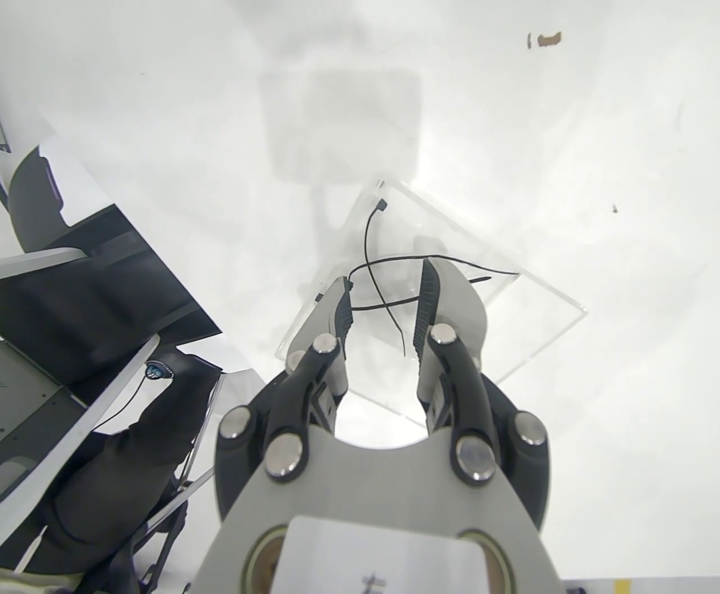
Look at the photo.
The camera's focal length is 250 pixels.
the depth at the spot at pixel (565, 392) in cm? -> 16.8
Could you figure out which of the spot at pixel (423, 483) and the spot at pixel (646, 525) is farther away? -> spot at pixel (646, 525)
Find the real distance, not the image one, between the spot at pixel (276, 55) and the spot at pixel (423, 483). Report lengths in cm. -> 15.0
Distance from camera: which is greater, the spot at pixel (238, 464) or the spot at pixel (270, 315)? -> spot at pixel (270, 315)
